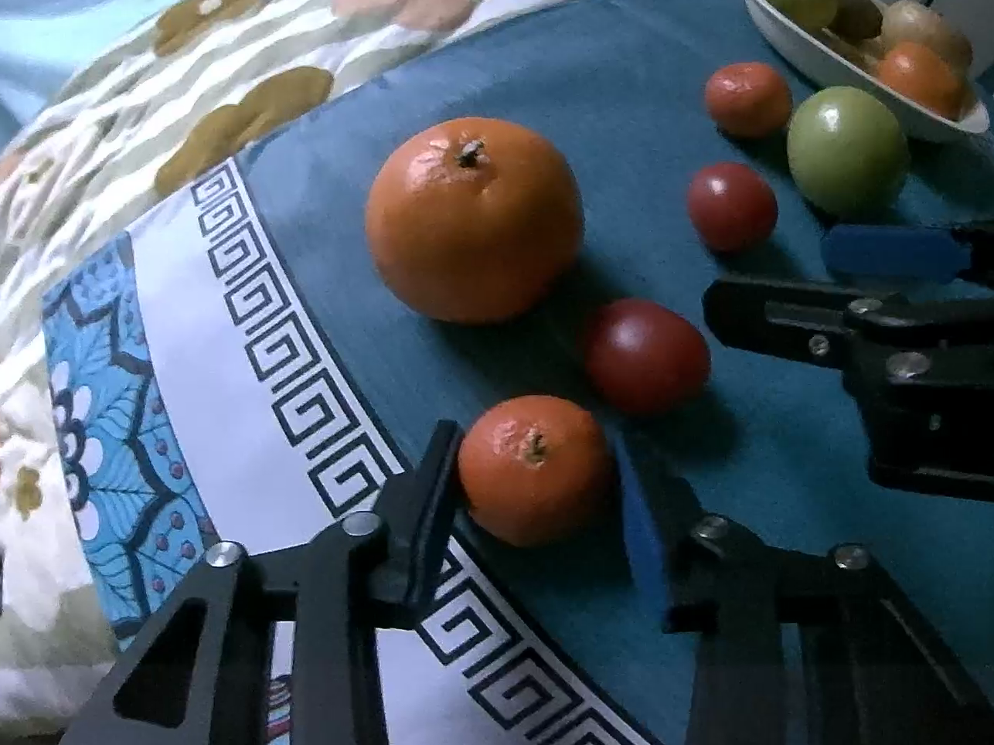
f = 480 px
Accounting for perspective, the smaller of the small orange near (535, 470) and the large orange near (471, 222) is the small orange.
Pushing the blue cloth near (509, 75) to the small orange near (535, 470) moves it, in depth from the camera, closer
As the camera sees it, getting the small orange near (535, 470) to the red fruit near (648, 351) takes a move of 2.8 cm right, 2.4 cm up and 2.0 cm forward.
If the red fruit near (648, 351) were picked up and set down at the large orange near (471, 222), it would have traveled across the image to the left.
camera-frame move from the large orange near (471, 222) to the blue cloth near (509, 75): 0.2 cm right, 9.2 cm up and 9.6 cm forward
